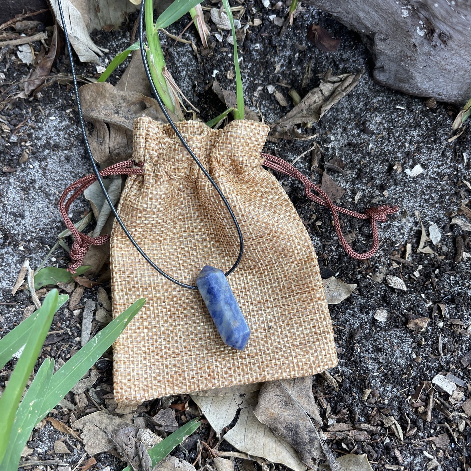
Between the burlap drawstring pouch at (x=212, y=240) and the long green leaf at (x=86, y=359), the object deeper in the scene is the burlap drawstring pouch.
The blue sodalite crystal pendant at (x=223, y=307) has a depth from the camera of 25.6 centimeters.
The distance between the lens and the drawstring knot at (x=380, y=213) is 27.6 centimeters.
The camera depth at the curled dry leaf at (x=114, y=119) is 27.2 centimeters.
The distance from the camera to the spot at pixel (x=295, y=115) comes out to 28.6 centimeters.
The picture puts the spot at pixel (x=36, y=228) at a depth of 27.3 centimeters.
